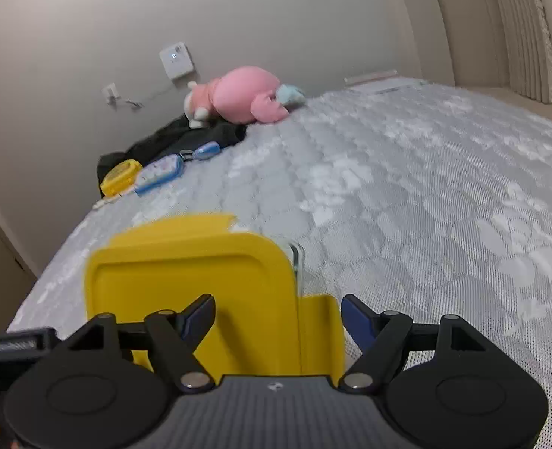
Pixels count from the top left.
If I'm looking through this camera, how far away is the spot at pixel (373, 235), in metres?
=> The depth is 0.311 metres.
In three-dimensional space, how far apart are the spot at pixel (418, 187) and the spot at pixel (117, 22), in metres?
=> Looks like 1.517 metres.
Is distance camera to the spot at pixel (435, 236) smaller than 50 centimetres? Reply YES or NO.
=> YES
